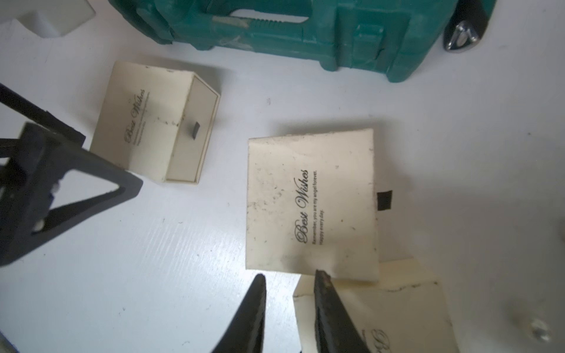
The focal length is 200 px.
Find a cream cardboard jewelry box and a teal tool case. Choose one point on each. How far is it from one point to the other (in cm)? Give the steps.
Cream cardboard jewelry box: pixel (156, 120), depth ~ 14.5 cm
Teal tool case: pixel (379, 36), depth ~ 10.9 cm
Gap in the image plane ~ 15.0 cm
Depth gap = 14.5 - 10.9 = 3.6 cm
Straight-line distance = sqrt(gap in the image plane**2 + depth gap**2) = sqrt(15.0**2 + 3.6**2) = 15.4 cm
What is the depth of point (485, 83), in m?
0.13
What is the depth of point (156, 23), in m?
0.16
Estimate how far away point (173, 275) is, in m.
0.17
